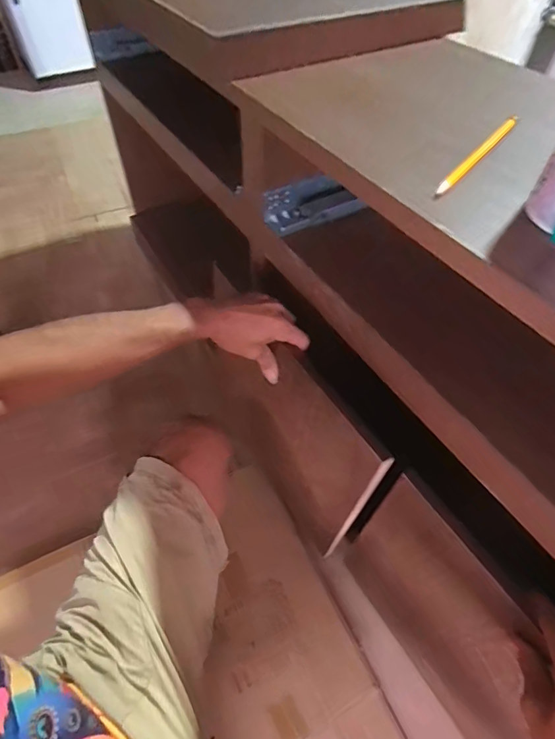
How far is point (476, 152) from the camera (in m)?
0.361
